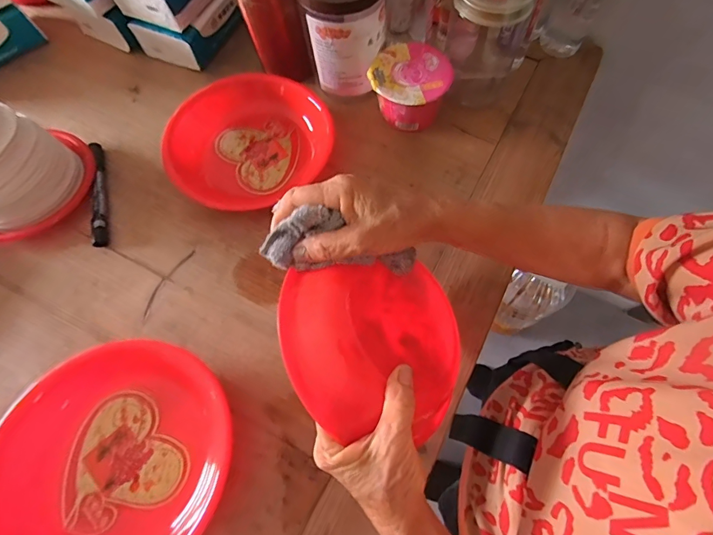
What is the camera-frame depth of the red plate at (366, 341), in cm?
32.7
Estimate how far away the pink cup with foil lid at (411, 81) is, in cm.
51.3
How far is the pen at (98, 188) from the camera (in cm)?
46.3
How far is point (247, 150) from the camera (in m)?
0.46
